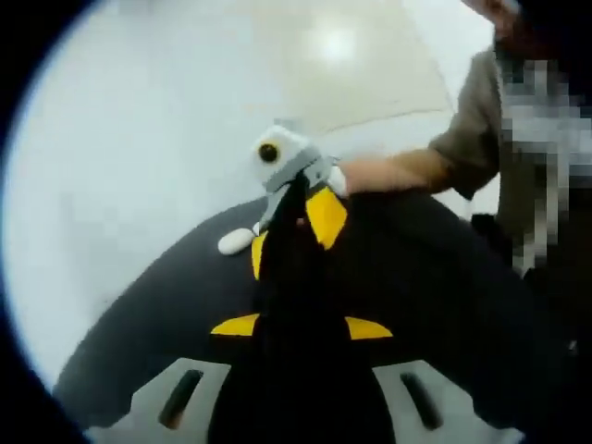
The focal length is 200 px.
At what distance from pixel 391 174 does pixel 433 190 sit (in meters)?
0.084

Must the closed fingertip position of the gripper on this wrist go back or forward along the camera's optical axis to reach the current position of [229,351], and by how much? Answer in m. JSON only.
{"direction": "back", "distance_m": 0.058}

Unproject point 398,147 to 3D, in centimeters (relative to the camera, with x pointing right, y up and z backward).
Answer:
(34.1, 28.4, -59.2)

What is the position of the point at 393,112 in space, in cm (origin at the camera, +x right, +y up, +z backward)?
(31.8, 40.0, -53.8)

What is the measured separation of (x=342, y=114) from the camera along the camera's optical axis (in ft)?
1.890

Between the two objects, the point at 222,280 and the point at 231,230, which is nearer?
the point at 222,280

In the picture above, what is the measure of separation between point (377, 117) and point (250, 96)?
1.505 feet

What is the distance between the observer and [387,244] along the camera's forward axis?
0.189 metres

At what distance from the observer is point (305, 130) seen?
2.040 ft

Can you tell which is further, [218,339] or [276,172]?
[276,172]

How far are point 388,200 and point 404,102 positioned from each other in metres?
0.503

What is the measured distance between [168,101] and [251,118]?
0.438 m

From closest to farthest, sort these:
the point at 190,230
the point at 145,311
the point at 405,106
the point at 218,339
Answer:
the point at 218,339
the point at 145,311
the point at 405,106
the point at 190,230

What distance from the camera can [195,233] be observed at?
582 millimetres

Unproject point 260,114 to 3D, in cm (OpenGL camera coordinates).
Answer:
(-14.9, 40.7, -60.6)

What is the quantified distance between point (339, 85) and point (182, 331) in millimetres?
743

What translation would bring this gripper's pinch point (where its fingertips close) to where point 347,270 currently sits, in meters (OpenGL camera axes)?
(0.044, 0.011, -0.050)

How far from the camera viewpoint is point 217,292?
0.213m

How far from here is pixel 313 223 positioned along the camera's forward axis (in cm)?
13.2

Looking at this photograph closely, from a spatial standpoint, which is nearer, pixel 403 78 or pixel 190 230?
pixel 403 78

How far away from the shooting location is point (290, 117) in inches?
23.74

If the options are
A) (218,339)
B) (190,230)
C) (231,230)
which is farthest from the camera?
(190,230)

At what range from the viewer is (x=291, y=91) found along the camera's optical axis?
1.830 ft

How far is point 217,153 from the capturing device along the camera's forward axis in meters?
0.683

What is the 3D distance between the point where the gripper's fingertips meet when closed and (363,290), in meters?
0.056

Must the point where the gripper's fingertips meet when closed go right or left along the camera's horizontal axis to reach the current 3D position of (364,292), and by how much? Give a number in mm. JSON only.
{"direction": "right", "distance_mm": 52}

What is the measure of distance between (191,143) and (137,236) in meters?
0.446
